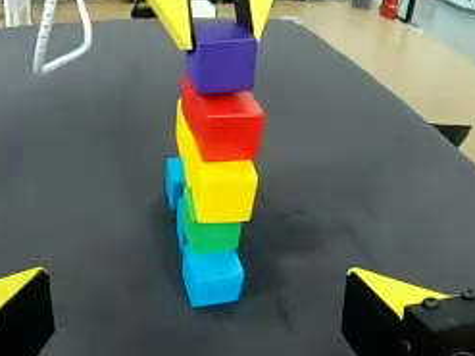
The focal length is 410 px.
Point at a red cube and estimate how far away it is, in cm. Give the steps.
Location: (227, 122)
Endpoints: (210, 160), (225, 94)
Size in pixels = sqrt((225 - 210)^2 + (160 - 94)^2) = 68 px
Physical size: about 3.6 cm
Distance = focal length * physical size / size in pixels = 410 * 3.6 / 68 = 21.7 cm
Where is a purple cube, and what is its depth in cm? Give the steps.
Location: (224, 58)
Endpoints: (187, 56), (256, 56)
Size in pixels = 256 - 187 = 69 px
Physical size: about 3.5 cm
Distance = focal length * physical size / size in pixels = 410 * 3.5 / 69 = 20.8 cm
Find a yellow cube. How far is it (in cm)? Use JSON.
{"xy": [224, 185], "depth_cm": 20.8}
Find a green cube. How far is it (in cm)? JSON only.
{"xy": [206, 237], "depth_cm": 22.8}
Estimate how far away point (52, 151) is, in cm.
36.4
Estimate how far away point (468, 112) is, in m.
2.381
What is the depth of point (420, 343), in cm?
6.3
